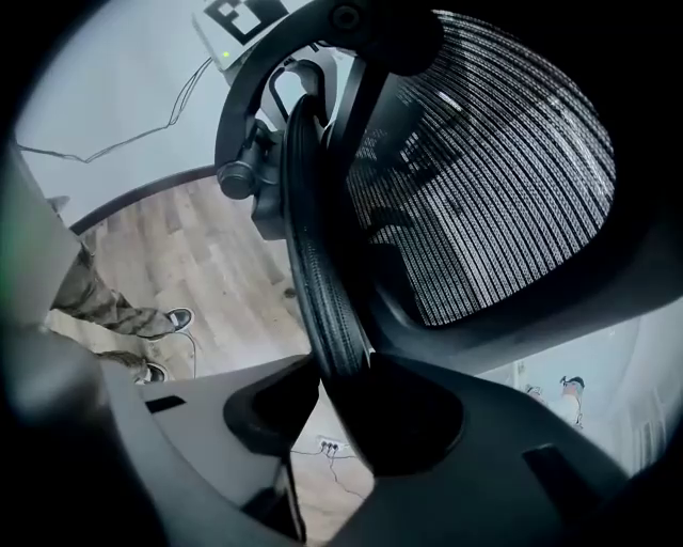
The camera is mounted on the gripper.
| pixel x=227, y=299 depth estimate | 764 mm |
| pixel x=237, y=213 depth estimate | 953 mm |
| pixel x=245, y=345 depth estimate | 733 mm |
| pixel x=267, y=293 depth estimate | 900 mm |
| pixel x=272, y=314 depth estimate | 871 mm |
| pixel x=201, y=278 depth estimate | 715 mm |
